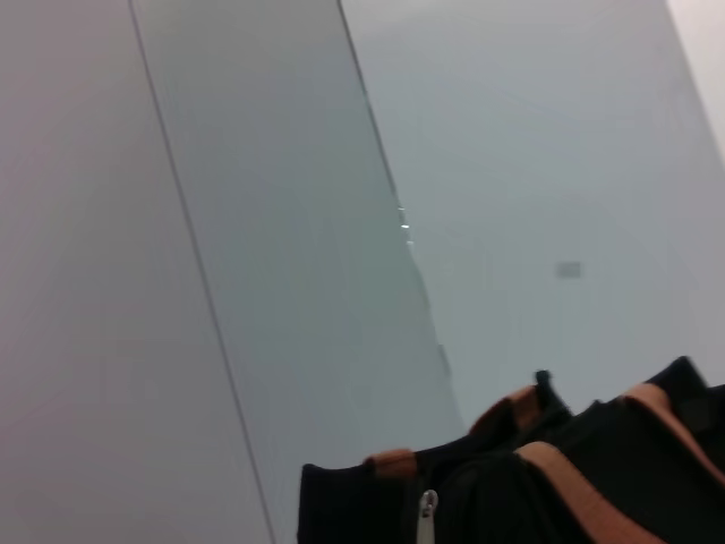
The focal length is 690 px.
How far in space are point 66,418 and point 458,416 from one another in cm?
56.6

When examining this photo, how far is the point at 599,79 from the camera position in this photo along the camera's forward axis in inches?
34.70

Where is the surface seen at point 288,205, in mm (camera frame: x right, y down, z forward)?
(-74, -77, 765)

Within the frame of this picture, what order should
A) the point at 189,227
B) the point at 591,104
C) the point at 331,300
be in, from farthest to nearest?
the point at 591,104 > the point at 331,300 > the point at 189,227

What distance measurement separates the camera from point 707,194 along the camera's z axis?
0.841 meters

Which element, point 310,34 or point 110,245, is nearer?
point 110,245

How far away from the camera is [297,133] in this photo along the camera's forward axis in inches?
32.32

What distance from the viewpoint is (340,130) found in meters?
0.903

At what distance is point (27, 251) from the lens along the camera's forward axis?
50.4 centimetres

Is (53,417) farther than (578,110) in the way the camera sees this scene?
No

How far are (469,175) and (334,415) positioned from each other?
403mm

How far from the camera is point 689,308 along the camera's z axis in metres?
0.850

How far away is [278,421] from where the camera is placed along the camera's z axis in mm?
654

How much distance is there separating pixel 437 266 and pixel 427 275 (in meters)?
0.019

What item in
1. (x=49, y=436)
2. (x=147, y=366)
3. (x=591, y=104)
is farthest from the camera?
(x=591, y=104)

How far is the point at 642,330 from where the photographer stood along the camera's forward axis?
872 mm

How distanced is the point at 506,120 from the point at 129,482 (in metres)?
0.660

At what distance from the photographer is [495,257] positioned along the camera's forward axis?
3.075ft

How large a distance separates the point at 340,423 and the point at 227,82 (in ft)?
1.257

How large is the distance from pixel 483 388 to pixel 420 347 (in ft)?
0.379

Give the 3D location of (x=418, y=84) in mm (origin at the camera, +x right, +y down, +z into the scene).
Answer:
(89, -267, 967)

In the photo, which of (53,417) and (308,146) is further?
(308,146)

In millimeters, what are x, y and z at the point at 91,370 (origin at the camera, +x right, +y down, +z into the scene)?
(-196, 70, 515)
